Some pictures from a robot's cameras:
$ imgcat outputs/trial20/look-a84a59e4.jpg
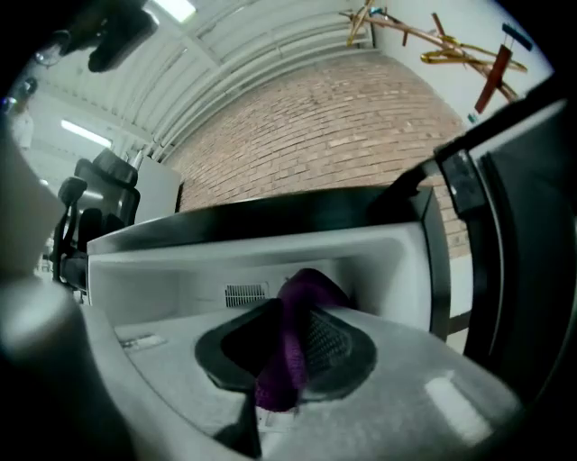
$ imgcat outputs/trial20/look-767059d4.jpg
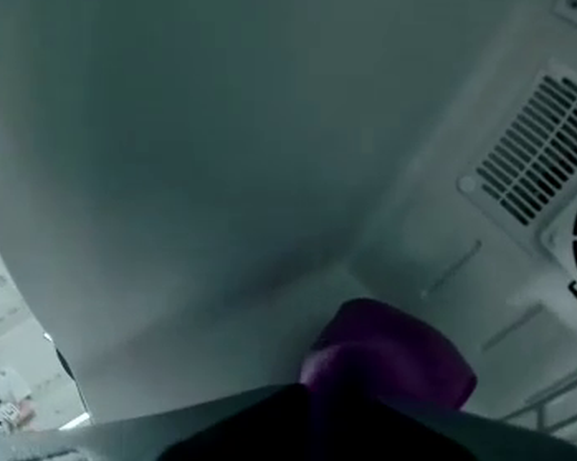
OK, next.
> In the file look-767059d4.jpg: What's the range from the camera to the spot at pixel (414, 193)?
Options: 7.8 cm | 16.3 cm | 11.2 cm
16.3 cm
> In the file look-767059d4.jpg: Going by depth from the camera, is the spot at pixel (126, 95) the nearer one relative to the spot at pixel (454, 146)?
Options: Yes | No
Yes
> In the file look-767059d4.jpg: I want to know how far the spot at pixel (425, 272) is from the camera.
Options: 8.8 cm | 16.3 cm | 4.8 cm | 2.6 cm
16.3 cm
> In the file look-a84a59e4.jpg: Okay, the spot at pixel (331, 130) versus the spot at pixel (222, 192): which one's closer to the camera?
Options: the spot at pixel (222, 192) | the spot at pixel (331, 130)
the spot at pixel (331, 130)
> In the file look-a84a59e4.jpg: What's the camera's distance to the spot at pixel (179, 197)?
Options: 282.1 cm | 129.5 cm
129.5 cm
